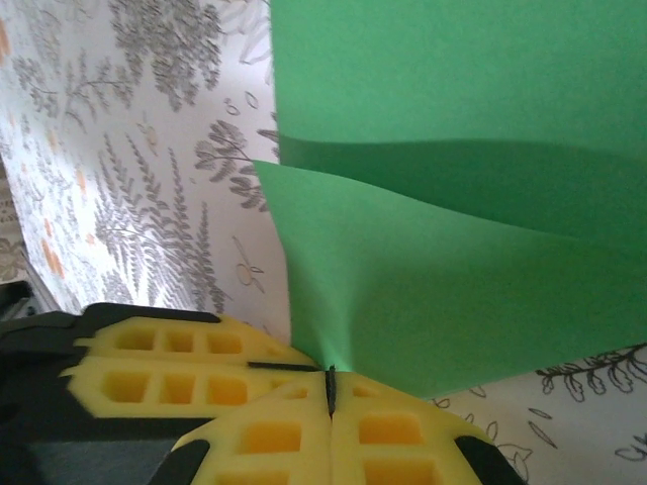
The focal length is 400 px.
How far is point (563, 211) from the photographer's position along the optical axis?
60mm

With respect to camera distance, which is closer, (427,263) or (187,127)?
(427,263)

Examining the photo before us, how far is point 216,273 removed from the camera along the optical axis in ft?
0.498

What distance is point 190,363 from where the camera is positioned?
10.4 centimetres

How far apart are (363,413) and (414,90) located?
0.198 feet

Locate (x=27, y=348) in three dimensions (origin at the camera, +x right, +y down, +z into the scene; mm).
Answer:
(-73, 26, 96)

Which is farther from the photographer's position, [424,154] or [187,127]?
[187,127]

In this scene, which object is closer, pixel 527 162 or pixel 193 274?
pixel 527 162

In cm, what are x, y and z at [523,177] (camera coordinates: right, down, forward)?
(3.2, -1.1, 6.4)

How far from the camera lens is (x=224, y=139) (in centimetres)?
12.4

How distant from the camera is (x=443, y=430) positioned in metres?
0.064

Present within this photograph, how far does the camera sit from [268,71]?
0.335ft

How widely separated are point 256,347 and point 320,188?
0.055m

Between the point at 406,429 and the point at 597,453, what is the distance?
3.3cm

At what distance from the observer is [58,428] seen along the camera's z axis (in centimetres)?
7.8

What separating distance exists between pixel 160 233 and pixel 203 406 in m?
0.110

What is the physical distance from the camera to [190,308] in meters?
0.179

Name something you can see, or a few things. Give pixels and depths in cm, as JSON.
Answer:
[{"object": "paper", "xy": [455, 253], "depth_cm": 7.2}]
